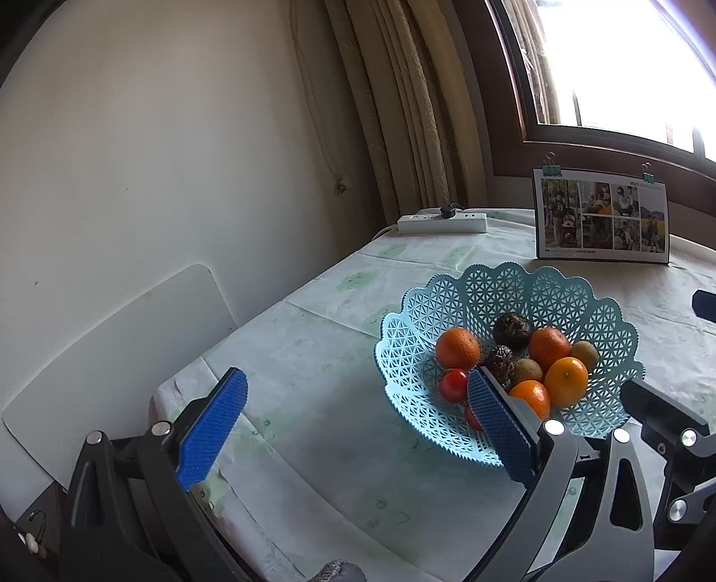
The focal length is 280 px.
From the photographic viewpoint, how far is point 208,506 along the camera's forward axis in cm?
14.5

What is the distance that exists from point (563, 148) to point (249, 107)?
2.920 feet

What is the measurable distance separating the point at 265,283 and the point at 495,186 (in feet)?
2.56

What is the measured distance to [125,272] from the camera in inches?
17.46

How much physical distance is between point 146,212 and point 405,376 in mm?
605

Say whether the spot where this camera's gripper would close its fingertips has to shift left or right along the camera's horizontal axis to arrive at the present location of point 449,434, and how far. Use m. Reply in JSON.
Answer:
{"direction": "right", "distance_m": 0.062}

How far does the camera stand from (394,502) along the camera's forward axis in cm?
13.9

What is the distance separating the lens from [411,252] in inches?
18.59

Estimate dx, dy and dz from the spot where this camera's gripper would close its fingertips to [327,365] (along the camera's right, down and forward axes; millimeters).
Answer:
(-28, 38, 143)

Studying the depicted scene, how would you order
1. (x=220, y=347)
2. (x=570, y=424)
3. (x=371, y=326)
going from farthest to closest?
1. (x=220, y=347)
2. (x=371, y=326)
3. (x=570, y=424)

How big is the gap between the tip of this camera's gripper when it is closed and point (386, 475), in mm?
97

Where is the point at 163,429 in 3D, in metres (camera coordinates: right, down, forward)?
(-0.059, 0.041, 0.061)

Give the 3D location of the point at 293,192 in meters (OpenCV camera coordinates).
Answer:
(-0.170, -0.281, 0.714)

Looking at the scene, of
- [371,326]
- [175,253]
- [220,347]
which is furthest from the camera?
[175,253]

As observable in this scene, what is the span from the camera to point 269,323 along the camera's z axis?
370 millimetres

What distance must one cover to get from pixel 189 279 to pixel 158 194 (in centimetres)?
21.2

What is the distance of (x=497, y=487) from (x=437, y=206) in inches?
30.64

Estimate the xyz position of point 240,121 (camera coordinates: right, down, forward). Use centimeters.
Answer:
(-29.1, -43.6, 55.3)

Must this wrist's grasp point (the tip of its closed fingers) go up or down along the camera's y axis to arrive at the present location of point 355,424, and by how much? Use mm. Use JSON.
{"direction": "down", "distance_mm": 70}

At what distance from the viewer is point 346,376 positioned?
0.25 m

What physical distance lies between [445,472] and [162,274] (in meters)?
0.63

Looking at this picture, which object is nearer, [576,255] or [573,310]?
[573,310]

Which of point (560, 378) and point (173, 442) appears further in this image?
point (560, 378)

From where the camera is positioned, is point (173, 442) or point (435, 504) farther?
point (435, 504)

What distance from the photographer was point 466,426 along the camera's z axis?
0.561 feet

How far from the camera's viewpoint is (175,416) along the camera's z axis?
0.774 ft

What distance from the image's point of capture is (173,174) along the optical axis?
478 mm
